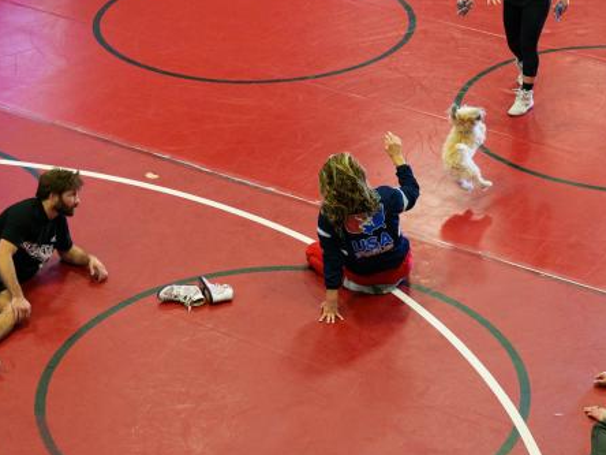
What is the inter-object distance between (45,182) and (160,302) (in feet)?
3.11

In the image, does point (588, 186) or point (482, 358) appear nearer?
point (482, 358)

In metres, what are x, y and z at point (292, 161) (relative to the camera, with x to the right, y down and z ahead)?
(-0.07, -0.46, 8.68)

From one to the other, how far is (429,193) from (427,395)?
2.22 m

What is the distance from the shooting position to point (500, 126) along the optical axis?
919cm

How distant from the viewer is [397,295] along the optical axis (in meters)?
7.28

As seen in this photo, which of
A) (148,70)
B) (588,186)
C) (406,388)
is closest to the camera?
(406,388)

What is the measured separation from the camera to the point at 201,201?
8220mm

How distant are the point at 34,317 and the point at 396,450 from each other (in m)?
2.31

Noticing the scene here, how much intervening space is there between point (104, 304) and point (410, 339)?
5.86 ft

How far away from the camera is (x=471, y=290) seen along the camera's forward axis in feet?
24.0

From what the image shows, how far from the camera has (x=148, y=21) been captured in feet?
35.7

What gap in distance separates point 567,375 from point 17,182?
13.1ft

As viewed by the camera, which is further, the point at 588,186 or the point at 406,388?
the point at 588,186

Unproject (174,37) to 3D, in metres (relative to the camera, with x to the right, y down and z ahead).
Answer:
(-1.09, -1.61, 10.60)

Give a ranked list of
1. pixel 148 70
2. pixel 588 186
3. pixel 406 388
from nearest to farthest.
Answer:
pixel 406 388 → pixel 588 186 → pixel 148 70

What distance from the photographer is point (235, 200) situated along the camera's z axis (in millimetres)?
8226

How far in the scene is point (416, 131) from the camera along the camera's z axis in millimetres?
9073

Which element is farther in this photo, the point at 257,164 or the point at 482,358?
the point at 257,164

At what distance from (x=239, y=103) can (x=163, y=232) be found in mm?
1969

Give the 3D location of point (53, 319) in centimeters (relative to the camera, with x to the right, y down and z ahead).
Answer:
(-141, 52, 712)

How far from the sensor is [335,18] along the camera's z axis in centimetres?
1087

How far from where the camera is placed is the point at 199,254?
301 inches
